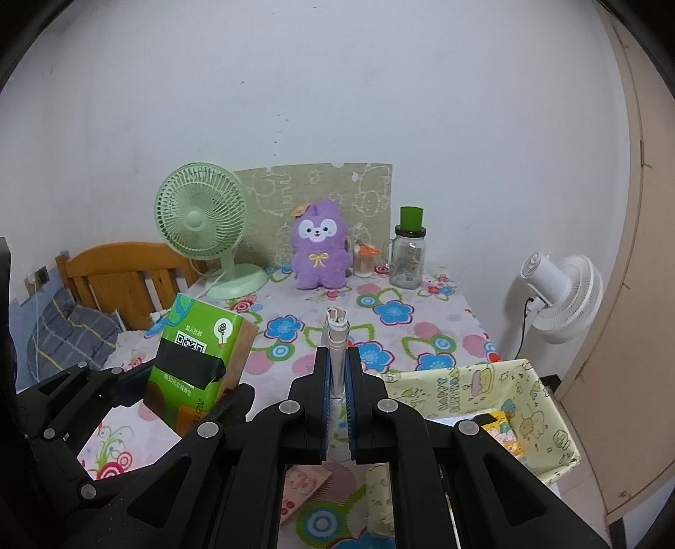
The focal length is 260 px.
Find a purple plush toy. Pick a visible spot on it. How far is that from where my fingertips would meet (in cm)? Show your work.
Where the fingertips would meet: at (337, 361), depth ≈ 12.9 cm
Purple plush toy: at (319, 262), depth ≈ 59.2 cm
Ahead = object depth - fingertip depth = 59.2 - 12.9 = 46.3 cm
Right of the fingertips ≈ -3.7 cm
Down from the fingertips ≈ -9.9 cm
Total distance = sqrt(ahead^2 + right^2 + down^2) = sqrt(46.3^2 + (-3.7)^2 + (-9.9)^2) = 47.5 cm
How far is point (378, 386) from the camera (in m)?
0.089
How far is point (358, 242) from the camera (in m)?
0.703
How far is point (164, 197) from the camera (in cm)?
43.1
